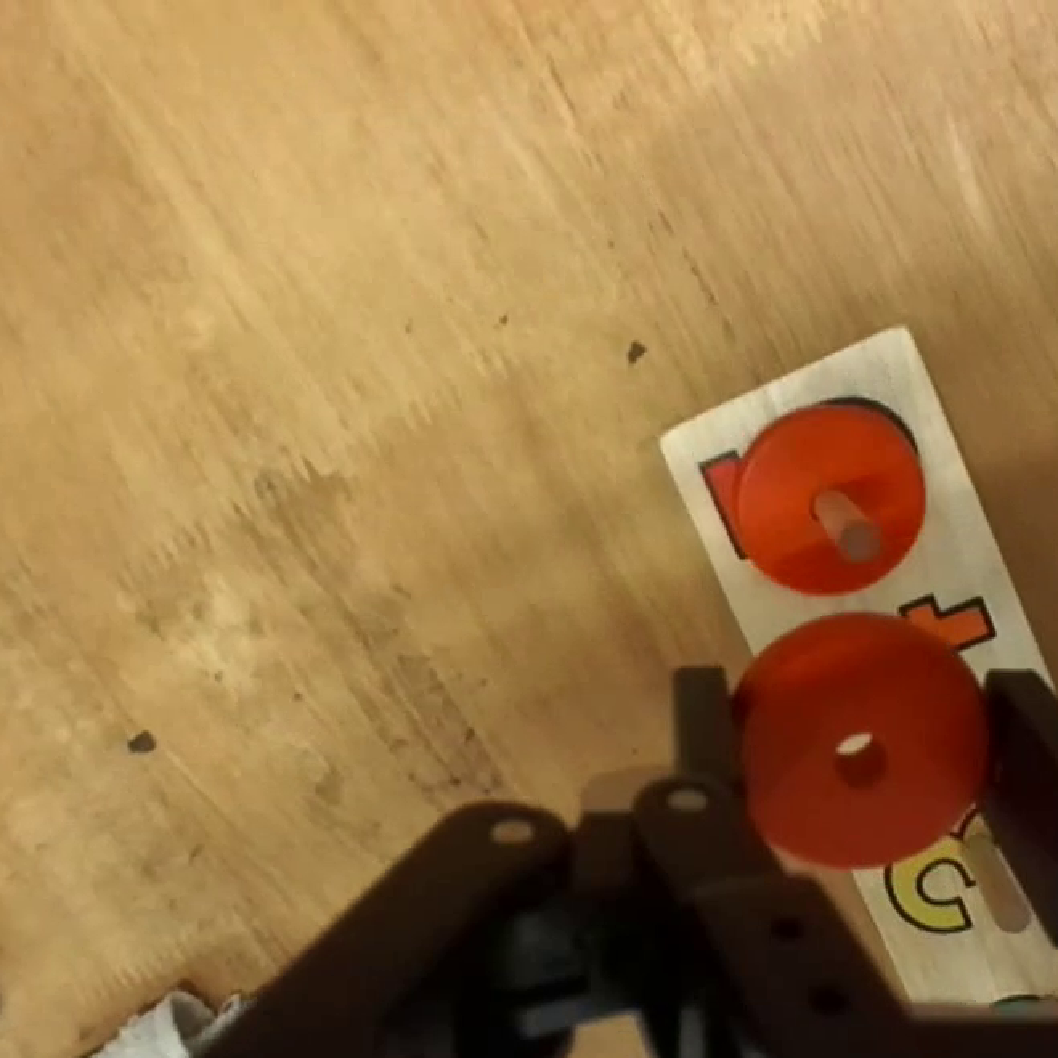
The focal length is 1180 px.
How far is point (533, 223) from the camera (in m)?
0.24
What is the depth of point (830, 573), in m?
0.24
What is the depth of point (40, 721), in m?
0.27
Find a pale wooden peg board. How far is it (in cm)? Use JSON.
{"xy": [959, 960], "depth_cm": 26.6}
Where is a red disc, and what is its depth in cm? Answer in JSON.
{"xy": [859, 703], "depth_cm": 16.8}
